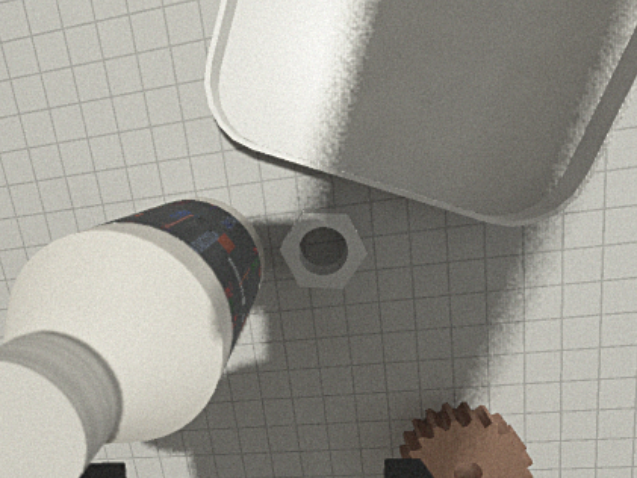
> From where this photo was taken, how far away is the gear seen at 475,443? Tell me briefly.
20.9 centimetres, roughly.
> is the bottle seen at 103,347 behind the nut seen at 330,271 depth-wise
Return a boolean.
false
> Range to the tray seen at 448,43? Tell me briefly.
19.1 centimetres.
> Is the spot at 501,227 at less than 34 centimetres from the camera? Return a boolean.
true
